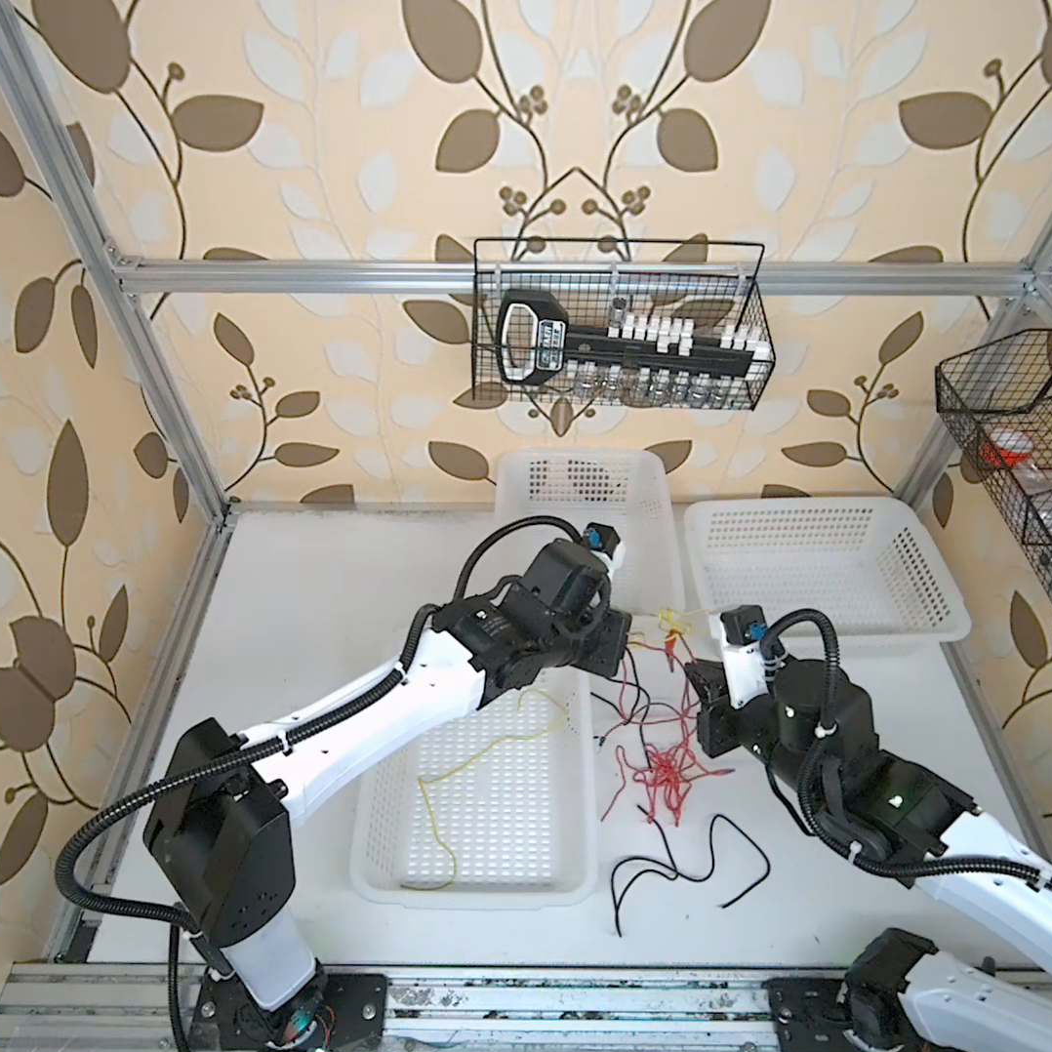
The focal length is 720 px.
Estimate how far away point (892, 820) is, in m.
0.54
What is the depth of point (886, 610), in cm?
108.1
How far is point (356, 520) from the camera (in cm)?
122.4
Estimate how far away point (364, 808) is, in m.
0.80
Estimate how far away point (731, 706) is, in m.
0.67
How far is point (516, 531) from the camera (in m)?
0.76
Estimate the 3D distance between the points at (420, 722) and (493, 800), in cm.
41.1
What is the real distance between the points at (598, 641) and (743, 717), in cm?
15.2
